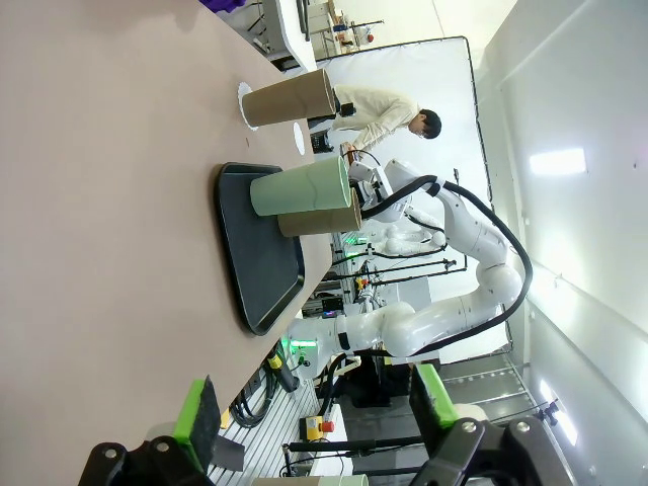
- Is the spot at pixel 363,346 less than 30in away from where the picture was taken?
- no
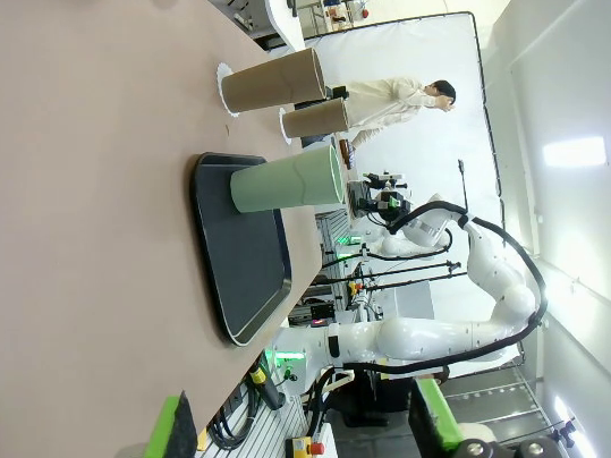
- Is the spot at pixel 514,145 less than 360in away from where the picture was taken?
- yes
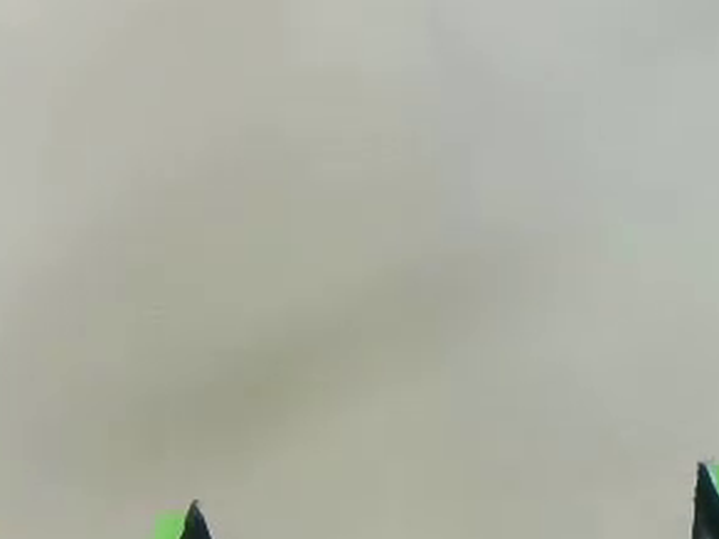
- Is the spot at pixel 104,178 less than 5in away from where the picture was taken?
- no
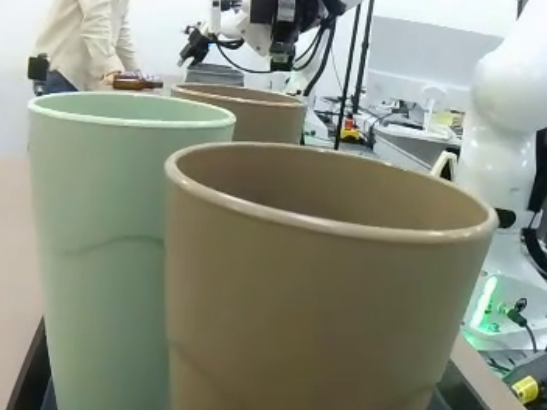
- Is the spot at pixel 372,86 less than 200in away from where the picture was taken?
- yes
